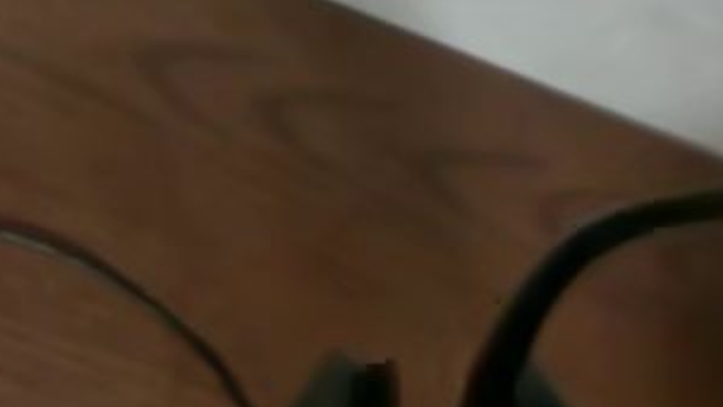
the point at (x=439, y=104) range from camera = 56.6cm
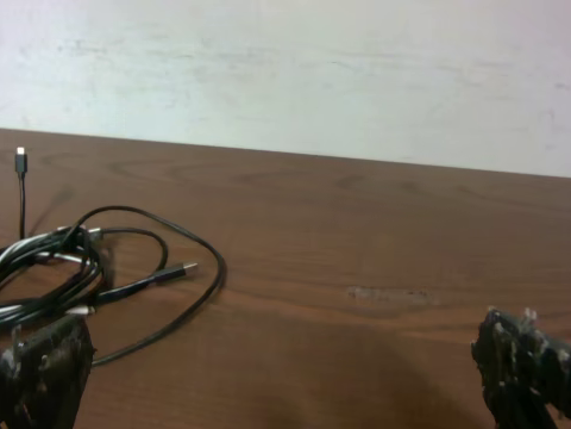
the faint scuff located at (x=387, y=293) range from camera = 35.4cm
